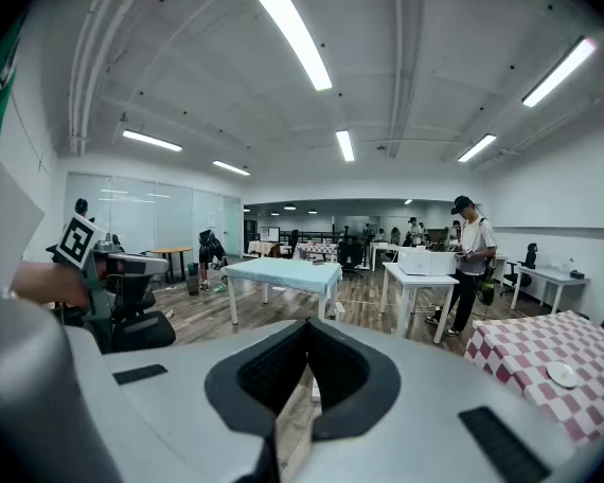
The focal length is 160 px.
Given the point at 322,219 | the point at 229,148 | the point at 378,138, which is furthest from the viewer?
the point at 322,219

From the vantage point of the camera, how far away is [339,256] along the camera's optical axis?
3.70m

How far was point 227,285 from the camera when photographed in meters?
3.02

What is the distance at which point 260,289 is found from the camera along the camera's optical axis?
9.899 ft

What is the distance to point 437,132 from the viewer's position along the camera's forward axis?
2.43 metres

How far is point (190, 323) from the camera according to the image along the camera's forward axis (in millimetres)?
1686

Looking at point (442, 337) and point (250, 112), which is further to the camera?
point (250, 112)

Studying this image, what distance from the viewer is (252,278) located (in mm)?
1606

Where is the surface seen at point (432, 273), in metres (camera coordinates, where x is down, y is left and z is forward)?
(0.342, -1.375, 1.375)

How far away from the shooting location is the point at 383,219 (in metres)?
5.14

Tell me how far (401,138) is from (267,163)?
4193 mm

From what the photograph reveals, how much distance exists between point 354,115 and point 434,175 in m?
2.83

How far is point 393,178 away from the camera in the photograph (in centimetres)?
393.7

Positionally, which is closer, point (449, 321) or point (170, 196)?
point (449, 321)

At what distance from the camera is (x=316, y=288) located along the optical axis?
1.35 meters

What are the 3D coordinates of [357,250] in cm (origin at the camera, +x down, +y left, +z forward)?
(20.0, -122.6, 340.3)

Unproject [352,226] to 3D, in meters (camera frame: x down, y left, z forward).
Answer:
(-0.555, -1.810, 5.580)

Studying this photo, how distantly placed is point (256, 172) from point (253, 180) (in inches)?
13.08

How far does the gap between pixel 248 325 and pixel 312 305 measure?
3.314 ft

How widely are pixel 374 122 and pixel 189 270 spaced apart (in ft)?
18.25

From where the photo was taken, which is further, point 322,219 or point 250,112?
point 322,219

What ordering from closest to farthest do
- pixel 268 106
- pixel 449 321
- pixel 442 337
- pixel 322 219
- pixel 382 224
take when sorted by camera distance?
pixel 442 337, pixel 449 321, pixel 268 106, pixel 382 224, pixel 322 219

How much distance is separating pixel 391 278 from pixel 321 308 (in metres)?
3.07
